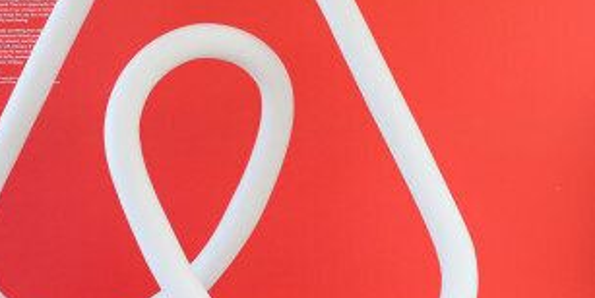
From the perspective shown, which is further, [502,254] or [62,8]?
[502,254]

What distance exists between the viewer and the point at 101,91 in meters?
3.83

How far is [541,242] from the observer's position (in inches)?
155

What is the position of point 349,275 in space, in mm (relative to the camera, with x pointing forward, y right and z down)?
(3934, 231, 564)

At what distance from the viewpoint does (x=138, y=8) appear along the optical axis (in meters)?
3.79

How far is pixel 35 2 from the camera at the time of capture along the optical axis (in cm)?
378

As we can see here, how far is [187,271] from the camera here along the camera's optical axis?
2.74 metres

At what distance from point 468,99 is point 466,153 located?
24cm

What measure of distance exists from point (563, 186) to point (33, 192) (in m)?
2.36

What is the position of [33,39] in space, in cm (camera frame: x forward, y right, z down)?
(380, -118, -49)

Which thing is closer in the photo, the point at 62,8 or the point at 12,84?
the point at 62,8

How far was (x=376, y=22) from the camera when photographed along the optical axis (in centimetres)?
380

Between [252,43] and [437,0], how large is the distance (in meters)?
1.20

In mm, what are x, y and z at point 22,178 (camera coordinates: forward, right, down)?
(3870, -1240, 136)

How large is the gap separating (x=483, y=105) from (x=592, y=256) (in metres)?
0.82

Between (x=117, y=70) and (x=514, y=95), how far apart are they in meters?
1.76

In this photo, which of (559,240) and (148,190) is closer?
(148,190)

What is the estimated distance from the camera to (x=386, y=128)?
8.97 feet

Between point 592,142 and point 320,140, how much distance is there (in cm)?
119

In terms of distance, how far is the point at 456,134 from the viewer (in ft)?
12.7

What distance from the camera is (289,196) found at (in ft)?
12.7
